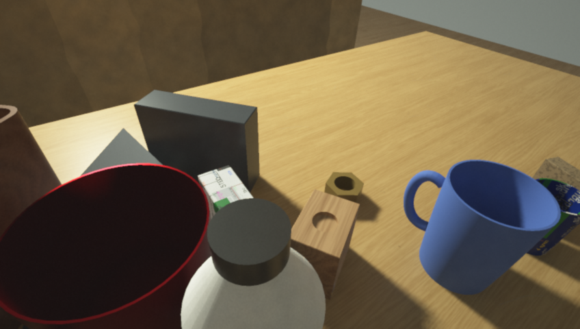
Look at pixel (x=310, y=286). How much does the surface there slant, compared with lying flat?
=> Roughly 59 deg
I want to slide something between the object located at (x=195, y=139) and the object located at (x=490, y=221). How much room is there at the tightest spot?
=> Roughly 16.3 cm
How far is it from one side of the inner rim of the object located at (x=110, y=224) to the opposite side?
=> Roughly 11.9 cm
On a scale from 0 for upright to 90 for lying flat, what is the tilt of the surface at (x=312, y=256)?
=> Roughly 0 deg
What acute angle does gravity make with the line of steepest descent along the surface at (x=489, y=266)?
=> Roughly 4 deg
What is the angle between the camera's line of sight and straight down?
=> Roughly 51 deg
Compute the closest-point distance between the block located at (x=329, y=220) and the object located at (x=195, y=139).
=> Roughly 8.5 cm
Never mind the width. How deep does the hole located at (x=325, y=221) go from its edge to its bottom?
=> Roughly 0.4 cm
